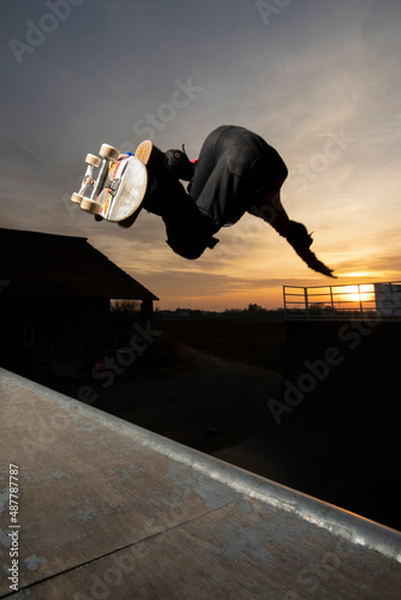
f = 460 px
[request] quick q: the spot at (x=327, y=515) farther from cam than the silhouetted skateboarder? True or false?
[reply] false
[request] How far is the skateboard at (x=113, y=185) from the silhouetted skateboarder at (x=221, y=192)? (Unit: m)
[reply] ~0.46 meters
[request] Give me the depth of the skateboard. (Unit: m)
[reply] ~1.92 meters
